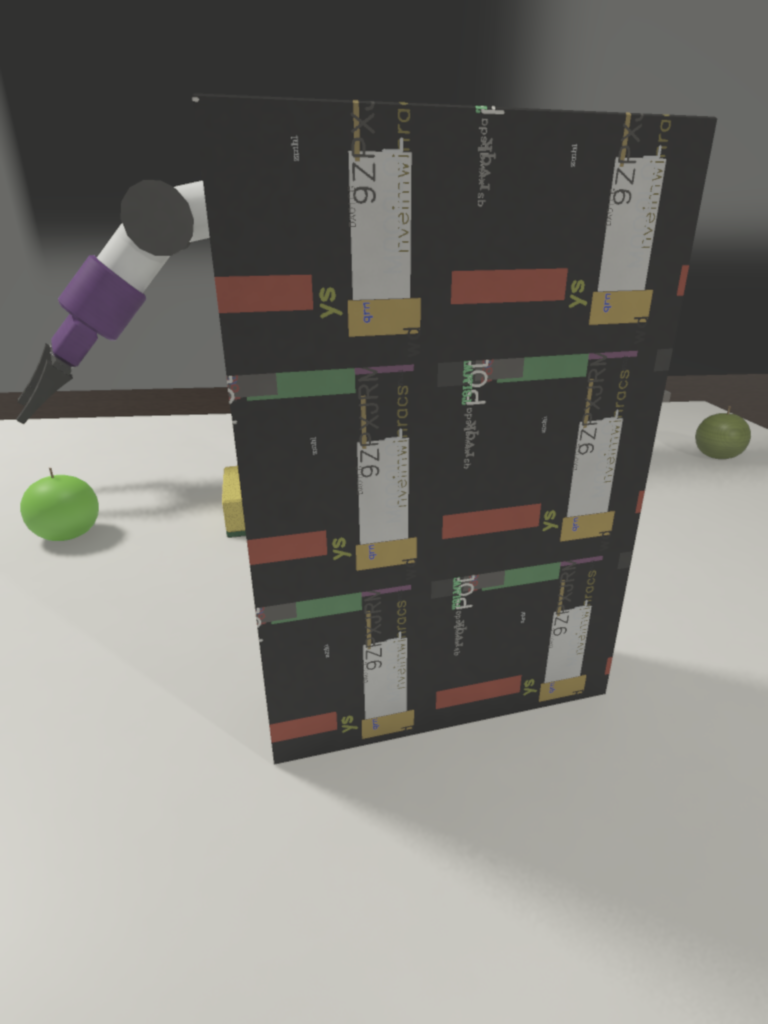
> what is distance between the box at pixel x=441, y=393 and the point at x=402, y=332
[centimetres] A rough figure will do.
3 cm.
> Range to the box at pixel x=441, y=393? [centimetres] A rough figure will do.
26 cm.
> Tell me how far into the scene the point at x=402, y=332 sits, measured from the camera. [centimetres] A rough figure will do.
24 cm.
> Which object, the point at x=311, y=357 or the point at x=610, y=842, has more distance to the camera?
The point at x=610, y=842.
> Say which is nearer to the lens: the point at x=197, y=870 or the point at x=549, y=749.
The point at x=197, y=870.
> Farther one, the point at x=63, y=492 or the point at x=604, y=797?
The point at x=63, y=492.
> Length of the straight line joining the point at x=311, y=357 and the point at x=63, y=492? [centimetres] A rough figure will do.
40 cm.
